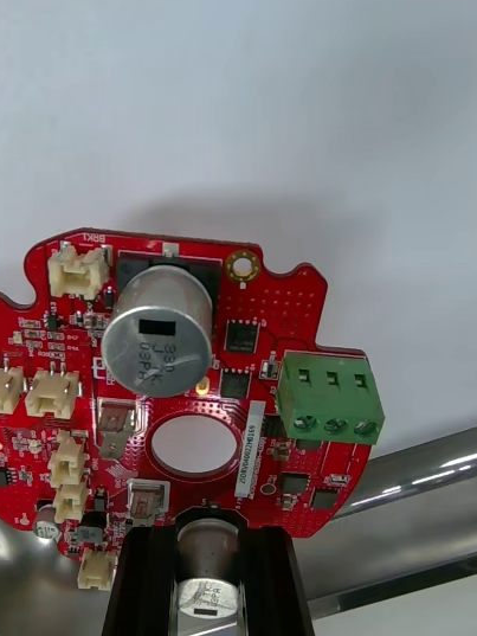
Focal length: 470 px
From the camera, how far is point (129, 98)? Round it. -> It's 10 centimetres away.
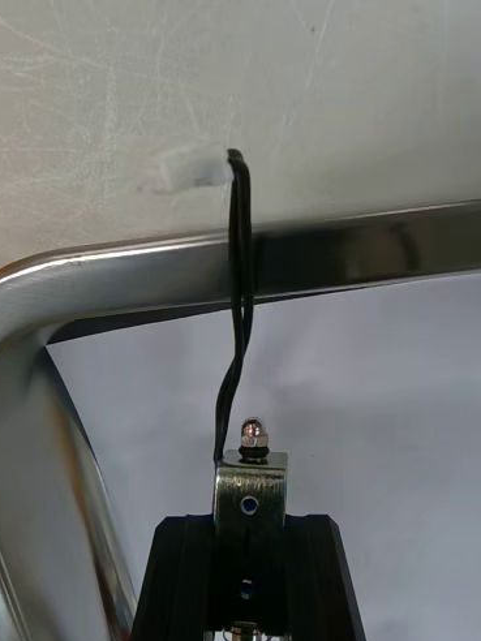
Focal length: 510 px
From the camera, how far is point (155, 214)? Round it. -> It's 11 centimetres away.
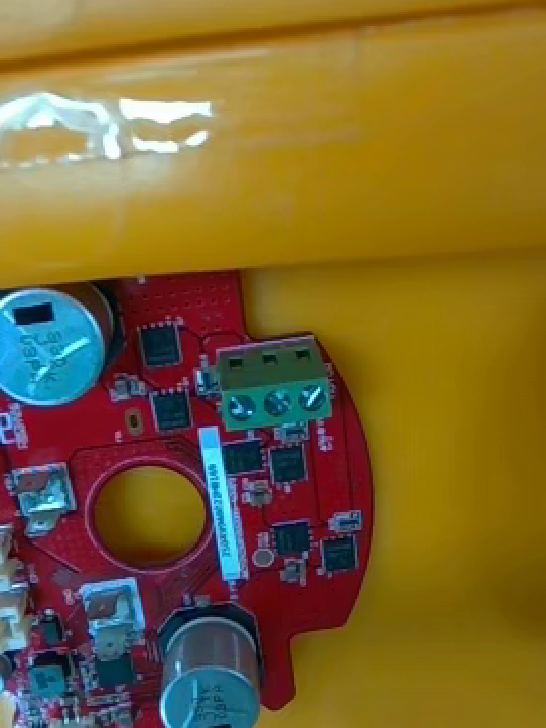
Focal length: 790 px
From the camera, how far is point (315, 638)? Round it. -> It's 14 centimetres away.
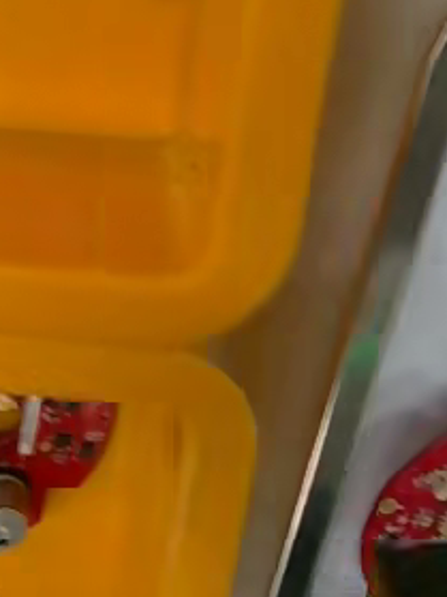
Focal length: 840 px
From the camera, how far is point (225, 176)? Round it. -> It's 16 centimetres away.
